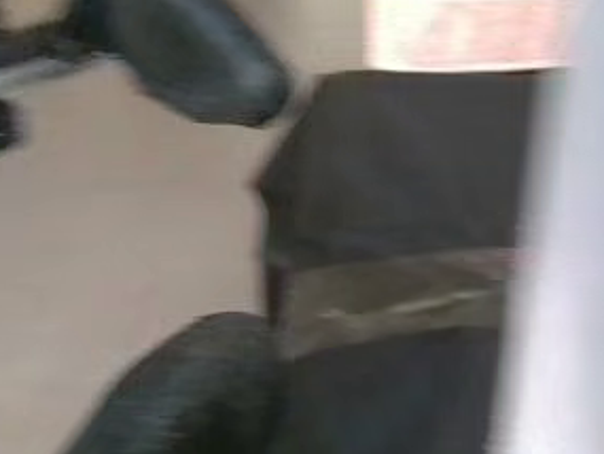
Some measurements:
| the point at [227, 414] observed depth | 8 centimeters |
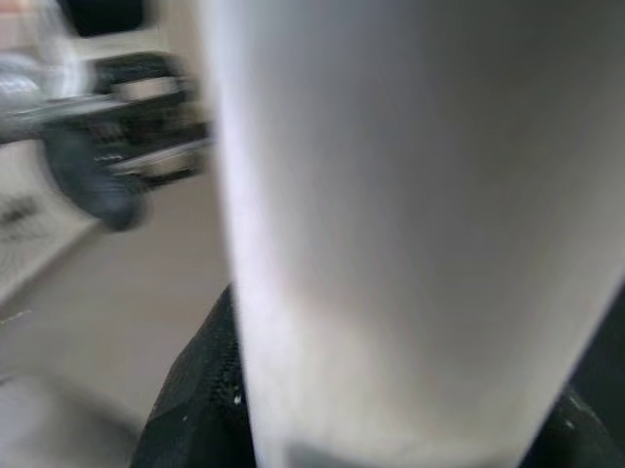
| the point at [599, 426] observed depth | 6 centimeters |
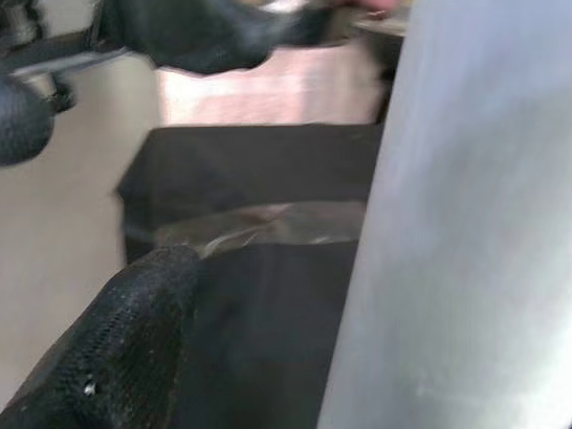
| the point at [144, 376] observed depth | 7 centimeters |
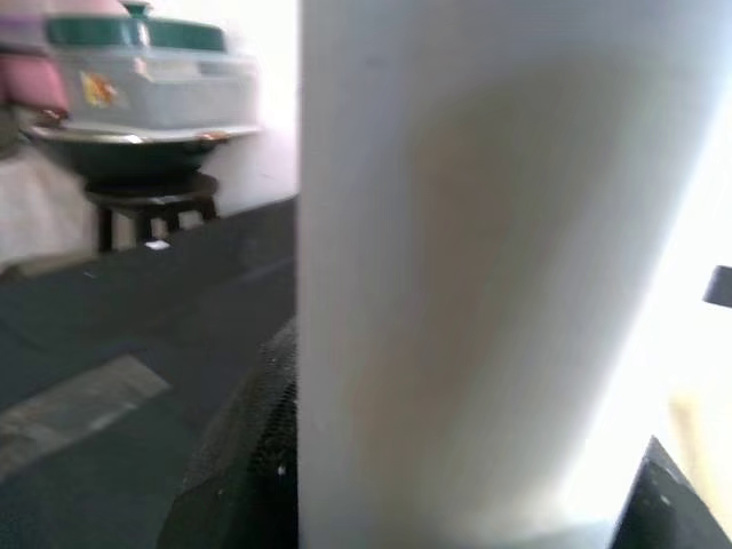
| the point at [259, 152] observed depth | 93 centimeters |
